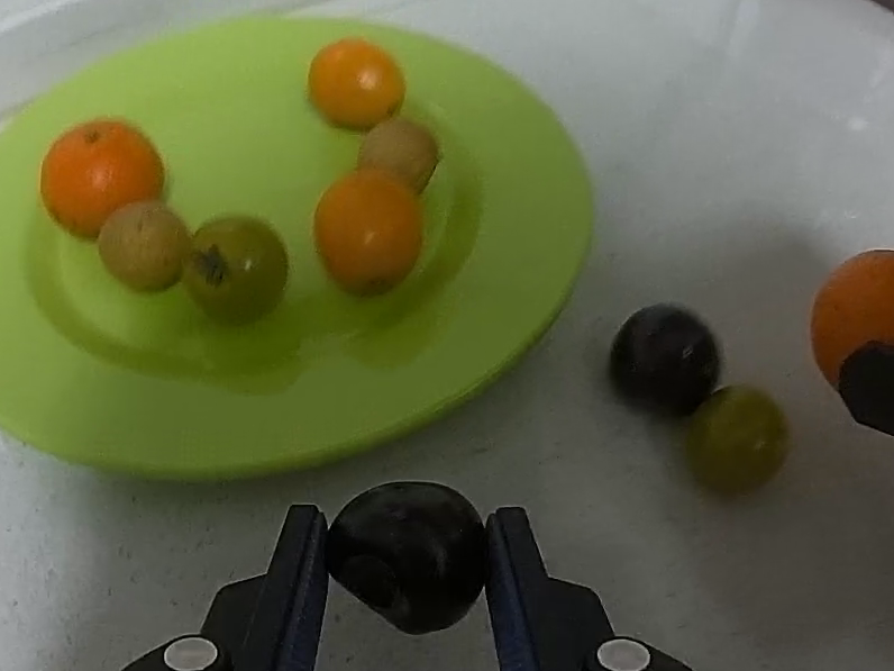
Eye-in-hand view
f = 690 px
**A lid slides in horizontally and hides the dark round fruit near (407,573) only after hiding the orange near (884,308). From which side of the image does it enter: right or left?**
right

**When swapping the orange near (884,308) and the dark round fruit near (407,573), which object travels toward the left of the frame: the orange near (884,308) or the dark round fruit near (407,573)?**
the orange

